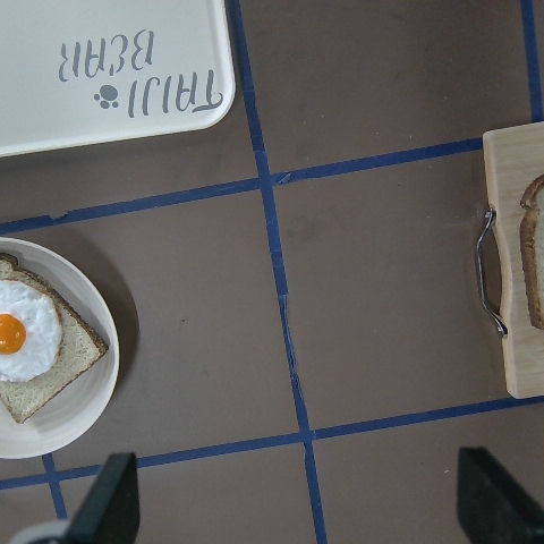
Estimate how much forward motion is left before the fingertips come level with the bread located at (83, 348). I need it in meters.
0.297 m.
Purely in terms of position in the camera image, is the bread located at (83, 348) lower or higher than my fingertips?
Higher.
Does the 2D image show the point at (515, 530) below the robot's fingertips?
Yes.
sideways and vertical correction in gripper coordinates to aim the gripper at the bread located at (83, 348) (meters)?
Left: 0.163 m and down: 0.036 m.
